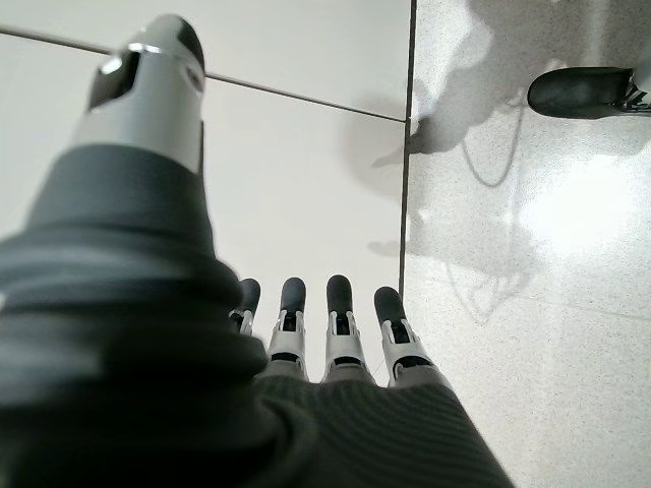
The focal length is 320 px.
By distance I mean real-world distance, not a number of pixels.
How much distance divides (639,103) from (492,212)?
0.229 meters

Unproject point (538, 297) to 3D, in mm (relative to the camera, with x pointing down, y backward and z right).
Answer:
(125, -566, 414)

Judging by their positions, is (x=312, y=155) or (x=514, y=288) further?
(x=514, y=288)

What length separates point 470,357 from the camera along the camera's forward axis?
2.090 feet

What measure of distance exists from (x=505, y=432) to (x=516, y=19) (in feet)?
2.423

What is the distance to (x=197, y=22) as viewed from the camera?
204 millimetres

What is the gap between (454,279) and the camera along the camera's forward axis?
624 millimetres

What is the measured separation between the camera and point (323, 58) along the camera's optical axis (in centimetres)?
31.6

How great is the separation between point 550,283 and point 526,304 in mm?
54

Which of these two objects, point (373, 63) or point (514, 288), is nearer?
point (373, 63)

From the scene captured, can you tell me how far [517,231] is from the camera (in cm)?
55.9

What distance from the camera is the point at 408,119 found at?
52.2 cm

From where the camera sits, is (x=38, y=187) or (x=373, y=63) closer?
(x=38, y=187)

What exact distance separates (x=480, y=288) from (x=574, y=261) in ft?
0.478

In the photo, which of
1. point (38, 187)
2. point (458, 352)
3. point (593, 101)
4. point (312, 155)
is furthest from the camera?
point (458, 352)

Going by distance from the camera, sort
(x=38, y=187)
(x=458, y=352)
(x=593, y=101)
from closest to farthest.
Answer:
1. (x=38, y=187)
2. (x=593, y=101)
3. (x=458, y=352)

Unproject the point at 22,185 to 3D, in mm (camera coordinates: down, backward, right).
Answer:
(-18, -144, -124)

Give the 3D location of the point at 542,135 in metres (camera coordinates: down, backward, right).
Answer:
(-0.146, -0.521, 0.388)

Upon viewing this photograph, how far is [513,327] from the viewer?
593 mm

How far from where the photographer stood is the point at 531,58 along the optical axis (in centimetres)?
51.1

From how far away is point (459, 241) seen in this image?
1.994 feet

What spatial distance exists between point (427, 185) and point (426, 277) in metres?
0.185

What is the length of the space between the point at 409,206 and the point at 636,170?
1.069 ft
